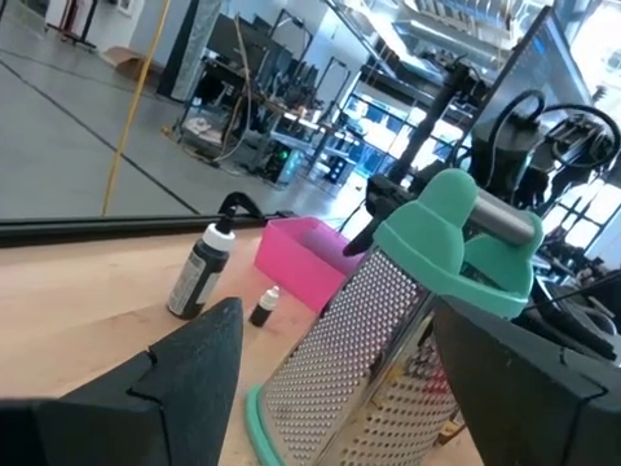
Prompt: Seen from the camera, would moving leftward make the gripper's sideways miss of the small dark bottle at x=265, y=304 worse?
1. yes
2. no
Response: 2

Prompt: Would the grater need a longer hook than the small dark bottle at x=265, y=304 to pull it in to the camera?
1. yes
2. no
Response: 2

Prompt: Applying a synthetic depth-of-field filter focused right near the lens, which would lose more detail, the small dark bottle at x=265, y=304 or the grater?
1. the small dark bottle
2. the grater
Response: 1

